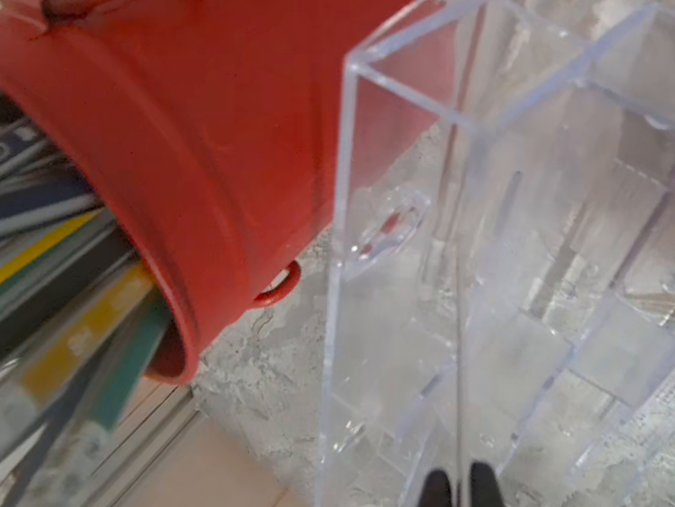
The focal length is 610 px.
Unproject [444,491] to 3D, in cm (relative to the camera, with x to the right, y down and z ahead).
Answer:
(1.6, 3.0, 8.9)

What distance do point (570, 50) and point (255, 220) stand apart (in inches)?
3.90

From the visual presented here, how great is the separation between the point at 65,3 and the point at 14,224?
0.048 meters

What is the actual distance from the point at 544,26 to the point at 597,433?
18.7 cm

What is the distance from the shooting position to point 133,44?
13.4 cm

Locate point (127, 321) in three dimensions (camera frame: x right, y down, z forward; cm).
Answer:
(-3.9, 1.1, 13.1)

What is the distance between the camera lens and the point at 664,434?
24.4 cm

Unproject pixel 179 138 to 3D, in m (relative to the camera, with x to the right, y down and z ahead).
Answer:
(-0.031, -0.023, 0.133)

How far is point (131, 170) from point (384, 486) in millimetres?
411

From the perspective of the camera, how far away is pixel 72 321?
0.371ft

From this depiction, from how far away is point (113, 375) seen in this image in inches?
4.92

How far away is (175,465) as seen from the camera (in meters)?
0.716

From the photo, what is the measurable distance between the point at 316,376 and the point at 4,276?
1.108ft

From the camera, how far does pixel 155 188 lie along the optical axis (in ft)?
0.423

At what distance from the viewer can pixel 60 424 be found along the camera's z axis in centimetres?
11.6

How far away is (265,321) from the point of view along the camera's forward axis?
438 millimetres

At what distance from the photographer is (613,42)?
5.78 inches
